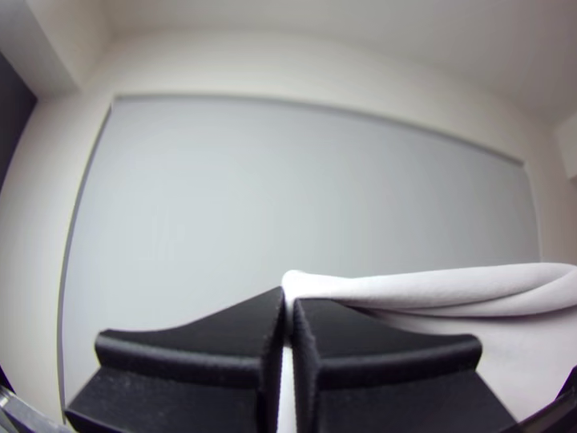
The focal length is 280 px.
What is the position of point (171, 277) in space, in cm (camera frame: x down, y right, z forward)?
(17.1, -33.3, 72.5)

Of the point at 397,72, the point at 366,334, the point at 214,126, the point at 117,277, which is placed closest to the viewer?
the point at 366,334

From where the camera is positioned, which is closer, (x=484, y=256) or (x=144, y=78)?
(x=484, y=256)

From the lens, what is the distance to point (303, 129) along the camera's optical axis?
0.886 m

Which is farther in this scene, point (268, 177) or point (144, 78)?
point (144, 78)

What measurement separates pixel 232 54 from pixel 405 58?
786mm

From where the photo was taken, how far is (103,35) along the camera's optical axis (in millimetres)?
923

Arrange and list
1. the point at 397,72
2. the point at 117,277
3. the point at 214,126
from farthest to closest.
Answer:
the point at 397,72 → the point at 214,126 → the point at 117,277

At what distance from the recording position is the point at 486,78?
3.341 feet

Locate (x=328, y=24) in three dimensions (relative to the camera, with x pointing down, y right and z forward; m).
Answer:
(-0.841, 0.177, 0.989)

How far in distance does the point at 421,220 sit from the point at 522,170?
0.703 metres

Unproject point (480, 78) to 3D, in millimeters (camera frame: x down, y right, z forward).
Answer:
(-713, 982, 1032)

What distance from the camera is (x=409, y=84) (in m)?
0.997

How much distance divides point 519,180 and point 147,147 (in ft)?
4.953

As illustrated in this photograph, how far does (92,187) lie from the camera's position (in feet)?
2.590

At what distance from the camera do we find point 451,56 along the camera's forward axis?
98.3 centimetres

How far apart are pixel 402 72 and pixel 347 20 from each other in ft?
1.090

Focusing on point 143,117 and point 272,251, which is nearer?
point 272,251

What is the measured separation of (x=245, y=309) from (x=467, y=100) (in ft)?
4.552

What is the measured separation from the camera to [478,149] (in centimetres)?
92.1

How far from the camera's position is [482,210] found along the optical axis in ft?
2.759

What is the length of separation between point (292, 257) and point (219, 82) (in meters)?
0.698

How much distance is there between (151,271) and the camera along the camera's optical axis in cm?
72.5
